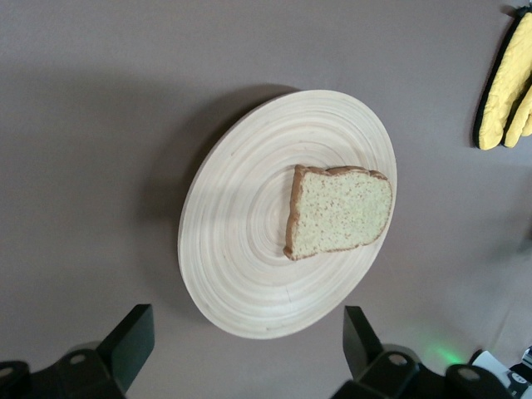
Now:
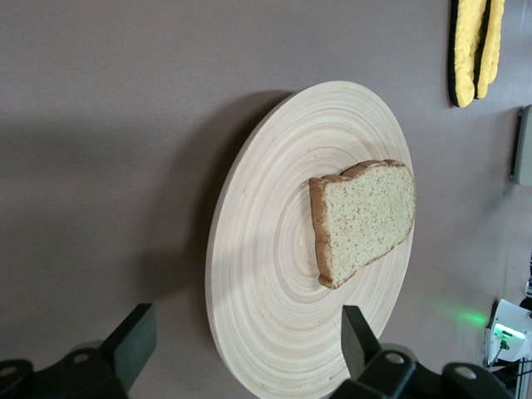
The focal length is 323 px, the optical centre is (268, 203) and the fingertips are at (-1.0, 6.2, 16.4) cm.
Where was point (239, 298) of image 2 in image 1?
[207, 233]
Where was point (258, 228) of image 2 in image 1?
[239, 188]
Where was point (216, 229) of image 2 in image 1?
[200, 173]
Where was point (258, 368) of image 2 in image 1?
[208, 292]
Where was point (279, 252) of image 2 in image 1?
[253, 213]
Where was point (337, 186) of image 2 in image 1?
[317, 177]
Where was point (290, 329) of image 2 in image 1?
[245, 277]
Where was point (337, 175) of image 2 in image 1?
[322, 169]
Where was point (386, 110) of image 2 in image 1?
[380, 128]
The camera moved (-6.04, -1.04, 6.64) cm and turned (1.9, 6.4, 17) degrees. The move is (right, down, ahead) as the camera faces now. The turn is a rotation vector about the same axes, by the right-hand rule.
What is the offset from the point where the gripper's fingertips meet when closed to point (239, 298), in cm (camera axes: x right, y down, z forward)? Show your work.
In image 1: (207, 233)
Lens distortion: small
Corrected for the turn = (207, 233) rotated by (-1.9, -6.4, -17) degrees = (182, 267)
Disparity in x = 182 - 239 = -57 px
Pixels from centre = 182 - 268 = -86 px
Depth = (focal length × move right - pixels from centre × move ahead) / disparity = (323 × (-6.04) - (-86) × 6.64) / (-57) = (-1950.92 - (-571.04)) / (-57) = -1379.88 / (-57) = 24.2 cm
Right of the camera = (x - centre x) × depth / focal length = (239 - 268) × 24.2 / 323 = -2.2 cm
Down from the camera = (y - centre y) × depth / focal length = (298 - 203) × 24.2 / 323 = 7.1 cm
From the fingertips = (right, down, depth) - fingertips = (-2.2, 7.1, 24.2) - (-1.0, 6.2, 16.4) = (-1.2, 0.9, 7.8) cm
Is that point where the fingertips would close? no
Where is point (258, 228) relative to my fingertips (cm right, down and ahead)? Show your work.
In image 1: (239, 188)
Lens distortion: small
Corrected for the turn = (239, 188) rotated by (-1.9, -6.4, -17) degrees = (201, 213)
Disparity in x = 201 - 258 = -57 px
Pixels from centre = 201 - 268 = -67 px
Depth = (focal length × move right - pixels from centre × move ahead) / disparity = (323 × (-6.04) - (-67) × 6.64) / (-57) = (-1950.92 - (-444.88)) / (-57) = -1506.04 / (-57) = 26.4 cm
Right of the camera = (x - centre x) × depth / focal length = (258 - 268) × 26.4 / 323 = -0.8 cm
Down from the camera = (y - centre y) × depth / focal length = (228 - 203) × 26.4 / 323 = 2.0 cm
From the fingertips = (right, down, depth) - fingertips = (-0.8, 2.0, 26.4) - (-1.0, 6.2, 16.4) = (0.2, -4.2, 10.0) cm
Is that point where the fingertips would close? no
